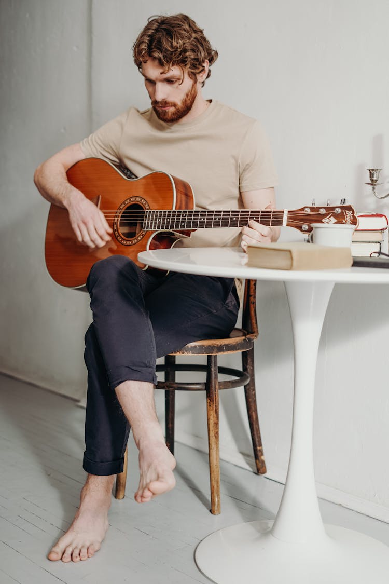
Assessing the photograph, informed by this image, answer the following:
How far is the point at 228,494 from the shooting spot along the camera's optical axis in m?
1.92

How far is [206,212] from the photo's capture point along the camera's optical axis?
1.71 metres

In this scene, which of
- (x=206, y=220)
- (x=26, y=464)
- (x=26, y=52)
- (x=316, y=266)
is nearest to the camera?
(x=316, y=266)

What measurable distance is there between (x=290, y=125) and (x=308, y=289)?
0.81m

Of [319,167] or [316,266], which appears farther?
[319,167]

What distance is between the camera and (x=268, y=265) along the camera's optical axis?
118 cm

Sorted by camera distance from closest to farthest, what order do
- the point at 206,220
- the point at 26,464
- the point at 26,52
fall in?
the point at 206,220, the point at 26,464, the point at 26,52

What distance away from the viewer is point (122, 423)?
60.7 inches

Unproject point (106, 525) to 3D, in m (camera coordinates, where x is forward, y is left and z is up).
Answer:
(1.58, 0.23, -0.59)

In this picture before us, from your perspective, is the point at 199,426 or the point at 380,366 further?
the point at 199,426

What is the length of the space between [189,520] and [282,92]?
4.47 ft

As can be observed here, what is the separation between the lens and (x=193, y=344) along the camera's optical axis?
67.4 inches

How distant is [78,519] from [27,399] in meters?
1.52

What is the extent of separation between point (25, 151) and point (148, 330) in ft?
7.18

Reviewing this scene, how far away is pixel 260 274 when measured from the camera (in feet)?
3.62

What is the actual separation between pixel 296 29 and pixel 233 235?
2.27ft

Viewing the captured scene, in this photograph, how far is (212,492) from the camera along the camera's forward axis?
1.78 meters

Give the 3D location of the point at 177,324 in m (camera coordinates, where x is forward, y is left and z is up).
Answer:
(1.65, 0.04, -0.09)

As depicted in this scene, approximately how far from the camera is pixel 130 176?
2.00 meters

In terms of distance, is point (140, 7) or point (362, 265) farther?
point (140, 7)

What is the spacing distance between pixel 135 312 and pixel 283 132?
3.04 ft

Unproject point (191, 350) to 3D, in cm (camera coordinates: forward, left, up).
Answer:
(170, 1, -16)

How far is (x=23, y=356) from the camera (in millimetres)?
3426
